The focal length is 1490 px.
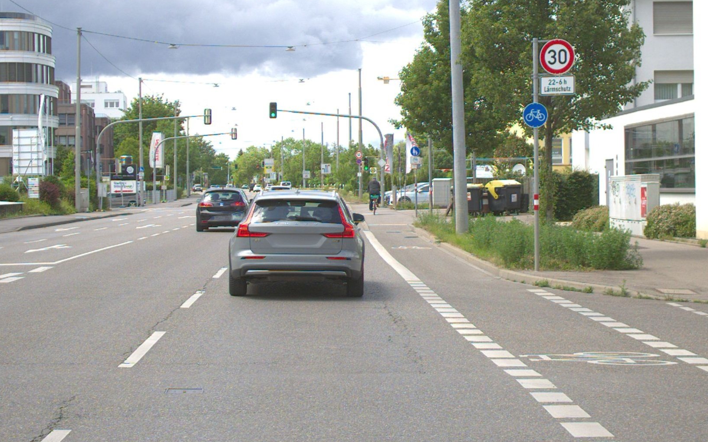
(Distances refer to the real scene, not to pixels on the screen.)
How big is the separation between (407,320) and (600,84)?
1491 centimetres

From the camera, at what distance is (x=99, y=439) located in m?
8.85

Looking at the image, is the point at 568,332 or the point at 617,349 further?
the point at 568,332

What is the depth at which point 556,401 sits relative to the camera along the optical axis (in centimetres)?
1052

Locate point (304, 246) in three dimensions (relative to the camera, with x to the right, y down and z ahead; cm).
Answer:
(-64, 32, 1913)

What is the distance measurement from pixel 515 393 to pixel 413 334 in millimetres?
4364

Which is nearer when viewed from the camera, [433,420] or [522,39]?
[433,420]

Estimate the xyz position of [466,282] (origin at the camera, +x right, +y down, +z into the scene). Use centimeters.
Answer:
(179, 97, 2373)

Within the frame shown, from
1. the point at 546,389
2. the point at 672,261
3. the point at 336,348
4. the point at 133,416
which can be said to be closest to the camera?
the point at 133,416

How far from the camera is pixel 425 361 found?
12783mm

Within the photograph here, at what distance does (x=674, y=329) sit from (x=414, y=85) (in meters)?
34.5

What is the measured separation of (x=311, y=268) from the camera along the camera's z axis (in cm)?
1902

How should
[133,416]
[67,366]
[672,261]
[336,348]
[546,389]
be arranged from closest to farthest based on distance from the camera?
[133,416], [546,389], [67,366], [336,348], [672,261]

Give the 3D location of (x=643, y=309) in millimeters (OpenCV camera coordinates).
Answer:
(3617, 1104, 18626)

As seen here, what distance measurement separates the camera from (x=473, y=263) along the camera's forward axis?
93.8 ft

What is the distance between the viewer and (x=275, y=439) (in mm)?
8978

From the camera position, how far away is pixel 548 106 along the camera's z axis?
82.3 ft

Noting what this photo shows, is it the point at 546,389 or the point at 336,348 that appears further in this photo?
the point at 336,348

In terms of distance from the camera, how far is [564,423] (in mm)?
9508

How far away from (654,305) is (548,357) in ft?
22.1

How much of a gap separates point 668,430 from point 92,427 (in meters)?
3.58

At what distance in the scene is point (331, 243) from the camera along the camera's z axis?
19.1m

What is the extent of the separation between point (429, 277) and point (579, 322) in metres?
8.38
